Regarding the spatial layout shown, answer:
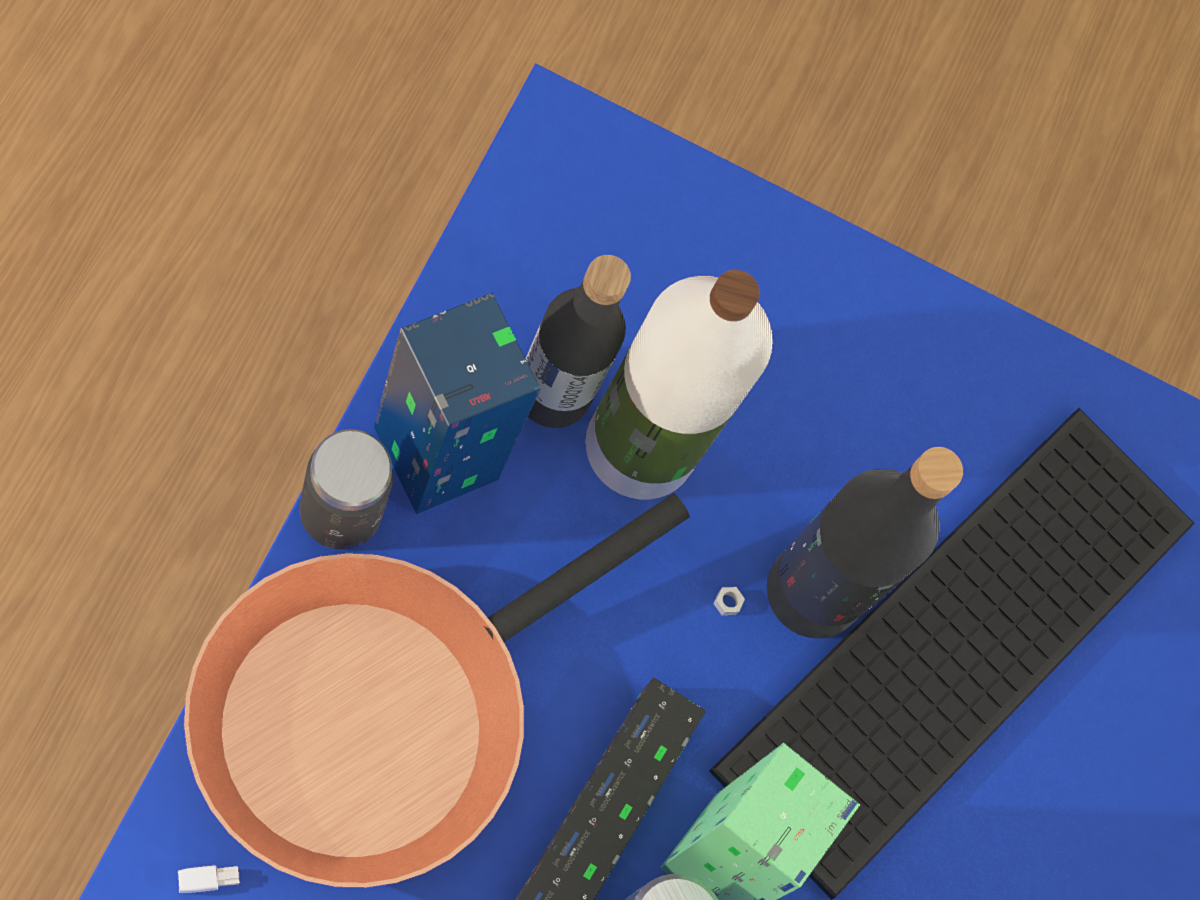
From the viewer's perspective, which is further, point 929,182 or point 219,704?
point 929,182

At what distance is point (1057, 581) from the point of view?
5.766 feet

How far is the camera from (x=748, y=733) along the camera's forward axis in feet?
5.489

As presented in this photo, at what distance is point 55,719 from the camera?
7.491ft

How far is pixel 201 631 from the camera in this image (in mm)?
2340

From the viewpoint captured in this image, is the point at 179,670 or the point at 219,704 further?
the point at 179,670

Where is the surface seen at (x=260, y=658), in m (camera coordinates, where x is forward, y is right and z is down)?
(1.632, -0.247, 0.151)

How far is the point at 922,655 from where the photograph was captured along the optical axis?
67.47 inches

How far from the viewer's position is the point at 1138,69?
9.121ft

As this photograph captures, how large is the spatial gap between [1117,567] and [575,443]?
1.438 ft

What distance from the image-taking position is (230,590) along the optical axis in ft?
7.741

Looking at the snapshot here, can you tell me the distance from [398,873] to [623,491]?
345mm

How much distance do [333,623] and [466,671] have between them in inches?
4.09

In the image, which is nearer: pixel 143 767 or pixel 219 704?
pixel 219 704

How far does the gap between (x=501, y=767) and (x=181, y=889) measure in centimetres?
23.9

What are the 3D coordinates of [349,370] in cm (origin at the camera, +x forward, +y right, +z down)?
(246.3, -27.5, -8.7)

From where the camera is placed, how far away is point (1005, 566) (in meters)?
1.750
